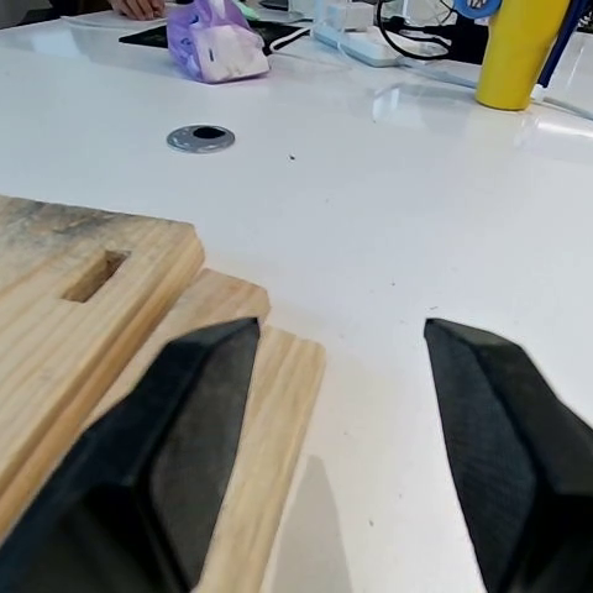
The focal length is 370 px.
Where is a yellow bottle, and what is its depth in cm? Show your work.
Location: (523, 51)
Edge pixels: (488, 37), (544, 60)
Apparent size = √((544 − 488)² + (60 − 37)²) = 61 px
Real size ≈ 6.9 cm
Distance = focal length × real size ÷ apparent size = 370 × 6.9 ÷ 61 = 41.9 cm
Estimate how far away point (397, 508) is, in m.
0.132
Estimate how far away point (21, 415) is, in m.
0.122
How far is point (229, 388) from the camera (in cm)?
8.2
